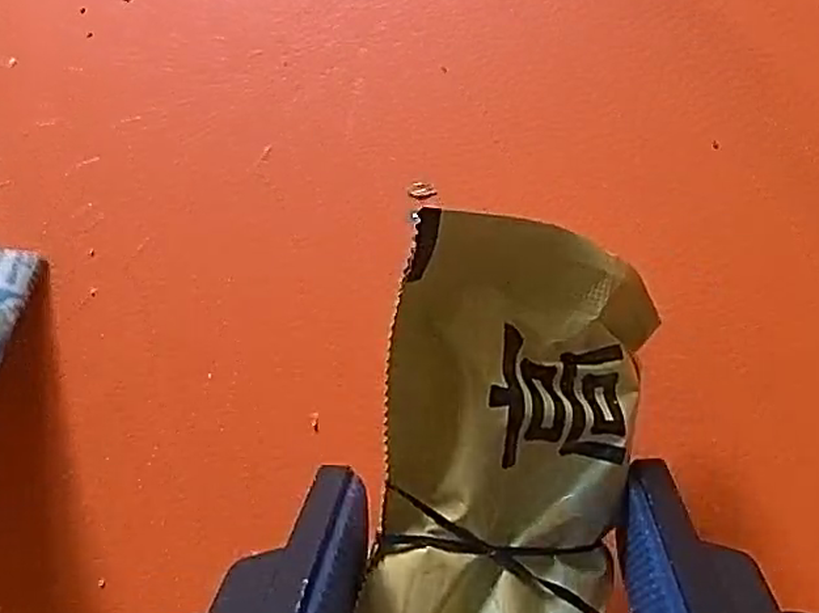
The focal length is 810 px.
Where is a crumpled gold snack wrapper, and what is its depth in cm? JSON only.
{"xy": [516, 335], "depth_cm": 10.8}
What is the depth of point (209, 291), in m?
0.17
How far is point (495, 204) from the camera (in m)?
0.16
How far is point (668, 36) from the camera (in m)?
0.16
